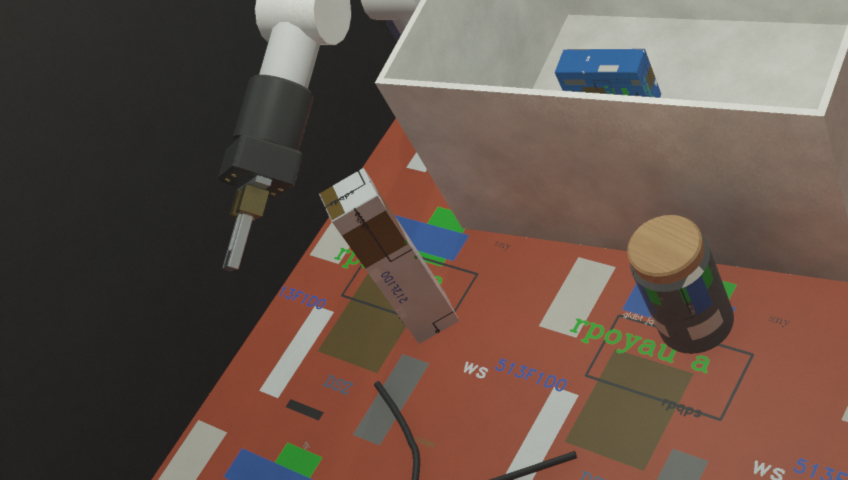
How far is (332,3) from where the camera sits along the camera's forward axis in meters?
1.155

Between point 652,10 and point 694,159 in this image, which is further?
point 652,10

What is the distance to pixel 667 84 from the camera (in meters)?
1.335

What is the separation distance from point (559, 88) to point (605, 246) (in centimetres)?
22.5

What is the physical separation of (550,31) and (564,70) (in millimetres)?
132

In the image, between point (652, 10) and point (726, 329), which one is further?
point (652, 10)

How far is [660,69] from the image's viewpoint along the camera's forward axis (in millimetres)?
1351

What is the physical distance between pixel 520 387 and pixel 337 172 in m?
0.717

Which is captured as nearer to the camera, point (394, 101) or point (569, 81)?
point (394, 101)

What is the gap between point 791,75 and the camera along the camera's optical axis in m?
1.280

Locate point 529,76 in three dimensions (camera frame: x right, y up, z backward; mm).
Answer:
(112, 174, -1397)

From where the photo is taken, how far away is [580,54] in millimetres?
1310

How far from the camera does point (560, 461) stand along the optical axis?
112.0 centimetres

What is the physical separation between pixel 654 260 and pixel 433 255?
31.6cm

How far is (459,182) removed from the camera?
4.118ft

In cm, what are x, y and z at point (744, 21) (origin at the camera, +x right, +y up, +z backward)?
(32.9, 22.4, -134.6)

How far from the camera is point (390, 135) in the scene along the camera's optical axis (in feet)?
4.762
